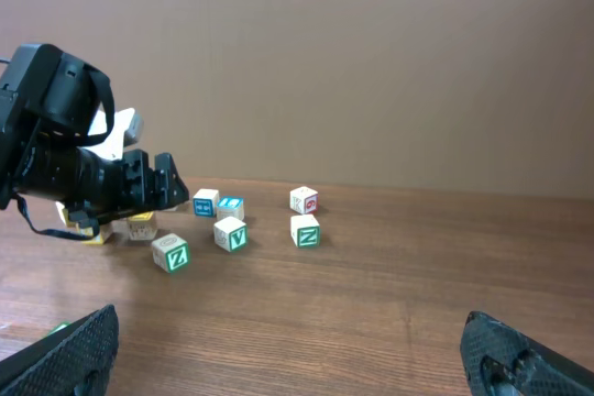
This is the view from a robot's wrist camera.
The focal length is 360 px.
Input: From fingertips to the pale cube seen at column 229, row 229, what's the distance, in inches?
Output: About 14.0 inches.
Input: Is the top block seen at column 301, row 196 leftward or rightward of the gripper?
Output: Right.
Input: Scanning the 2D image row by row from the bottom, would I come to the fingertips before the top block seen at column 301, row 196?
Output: Yes.
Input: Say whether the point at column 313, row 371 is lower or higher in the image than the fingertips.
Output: Lower.
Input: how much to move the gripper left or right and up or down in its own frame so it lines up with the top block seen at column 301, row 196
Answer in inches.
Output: Right by 0.6 inches; down by 5.8 inches.
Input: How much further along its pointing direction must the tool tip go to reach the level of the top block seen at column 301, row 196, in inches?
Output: About 16.1 inches.
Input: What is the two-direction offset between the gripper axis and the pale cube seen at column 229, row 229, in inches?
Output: Left by 3.0 inches; down by 5.8 inches.
